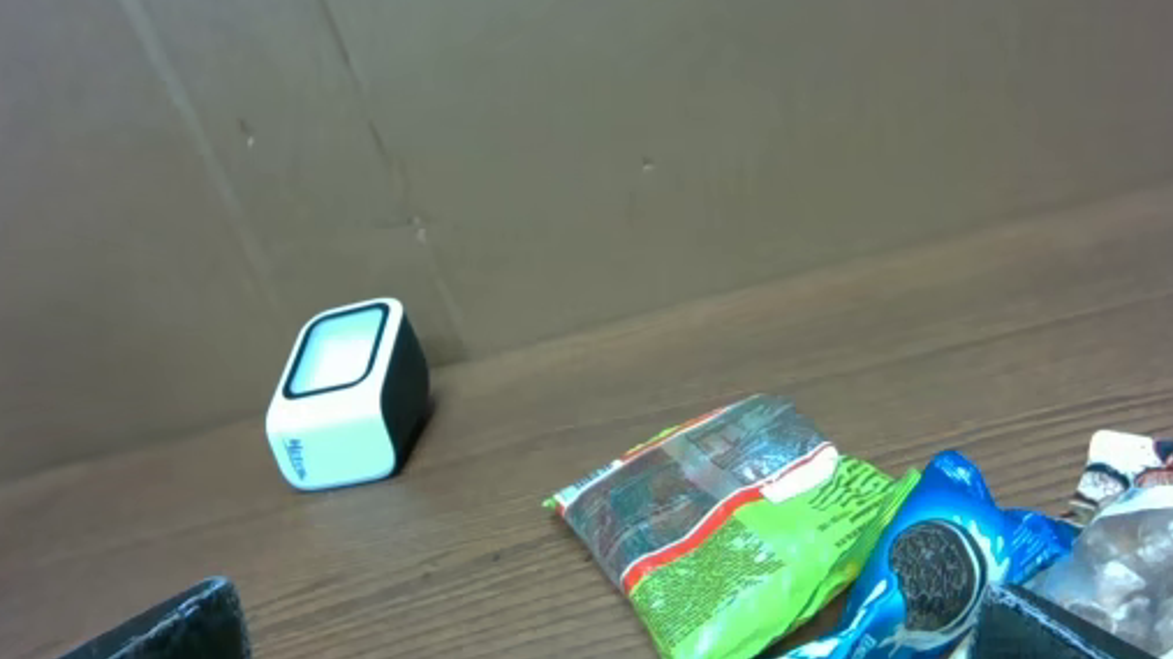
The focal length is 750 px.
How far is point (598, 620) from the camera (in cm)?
34.4
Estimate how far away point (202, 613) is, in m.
0.086
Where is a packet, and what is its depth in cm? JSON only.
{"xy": [732, 519], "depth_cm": 33.8}
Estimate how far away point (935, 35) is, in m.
0.538
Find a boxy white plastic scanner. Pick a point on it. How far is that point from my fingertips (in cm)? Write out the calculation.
Where the fingertips would meet: at (602, 620), depth ≈ 9.5 cm
Boxy white plastic scanner: at (345, 417), depth ≈ 49.5 cm
Ahead = object depth − fingertip depth = 49.5 − 9.5 = 40.0 cm
Right of the fingertips ≈ -17.0 cm
Down from the fingertips ≈ 1.3 cm
Total distance = √(ahead² + right² + down²) = √(40.0² + (-17.0)² + 1.3²) = 43.5 cm
